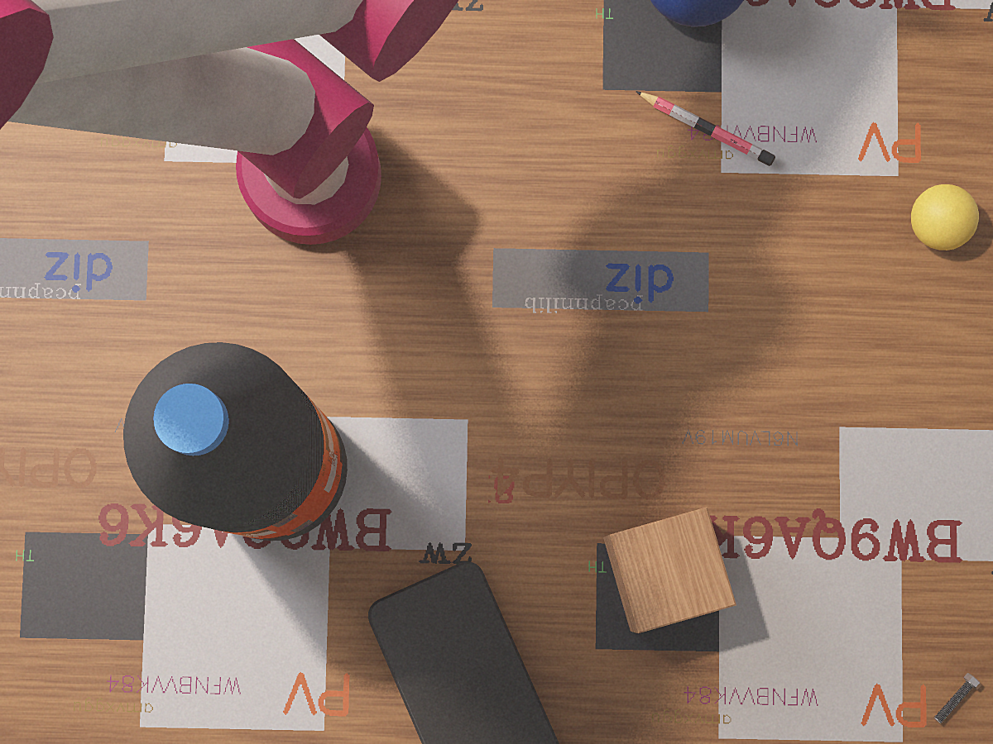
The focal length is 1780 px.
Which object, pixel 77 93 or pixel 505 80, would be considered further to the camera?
pixel 505 80

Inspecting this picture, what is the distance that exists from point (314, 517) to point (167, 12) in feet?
1.52

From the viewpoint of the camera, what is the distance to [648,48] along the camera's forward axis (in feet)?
3.63

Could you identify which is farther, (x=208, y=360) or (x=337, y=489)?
(x=337, y=489)

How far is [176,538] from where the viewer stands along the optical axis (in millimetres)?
1067

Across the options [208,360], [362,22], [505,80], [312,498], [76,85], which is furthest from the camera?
[505,80]

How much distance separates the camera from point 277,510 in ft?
2.83

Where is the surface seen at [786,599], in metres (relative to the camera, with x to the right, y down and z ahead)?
(0.174, 0.136, 1.065)

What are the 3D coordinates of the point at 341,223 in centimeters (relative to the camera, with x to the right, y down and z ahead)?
(-9.2, -8.8, 105.8)

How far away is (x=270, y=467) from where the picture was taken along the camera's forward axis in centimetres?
82.0

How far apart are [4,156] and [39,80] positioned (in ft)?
1.80

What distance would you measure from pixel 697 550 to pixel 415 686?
0.19 meters

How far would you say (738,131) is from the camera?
110.0 cm

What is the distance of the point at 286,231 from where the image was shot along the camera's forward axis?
1.06m

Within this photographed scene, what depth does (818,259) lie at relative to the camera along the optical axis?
1090mm

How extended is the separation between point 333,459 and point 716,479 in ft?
0.80

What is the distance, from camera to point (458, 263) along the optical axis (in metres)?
1.09
